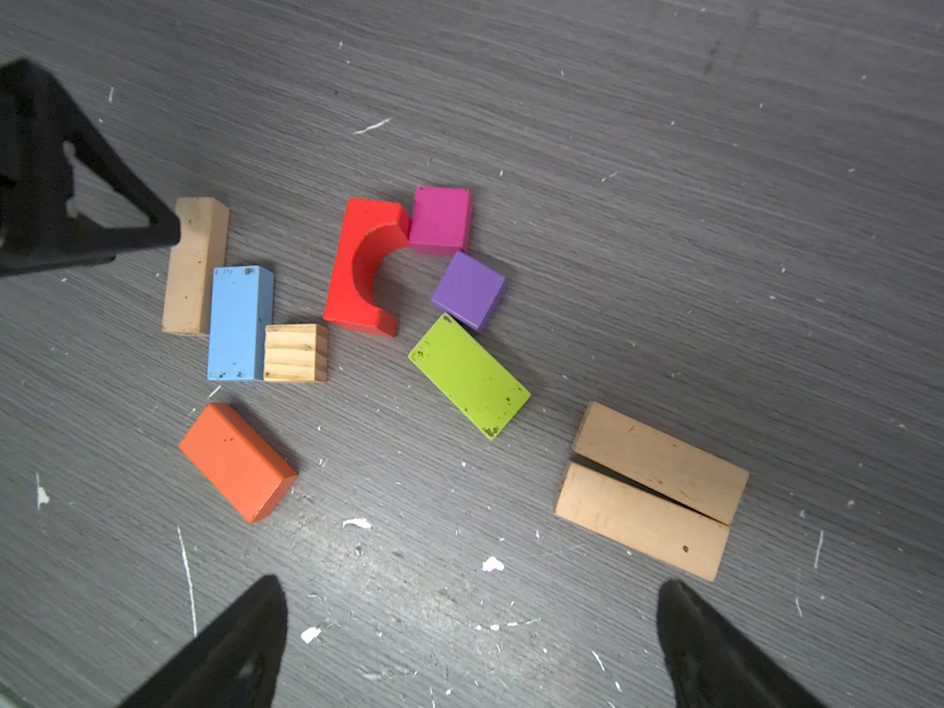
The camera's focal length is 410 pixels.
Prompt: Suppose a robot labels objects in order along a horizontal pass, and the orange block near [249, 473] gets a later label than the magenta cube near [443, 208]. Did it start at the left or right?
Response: Right

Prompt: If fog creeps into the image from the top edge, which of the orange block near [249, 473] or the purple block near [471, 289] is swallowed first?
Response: The purple block

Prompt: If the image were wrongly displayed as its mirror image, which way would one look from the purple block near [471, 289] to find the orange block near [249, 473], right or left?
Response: Right

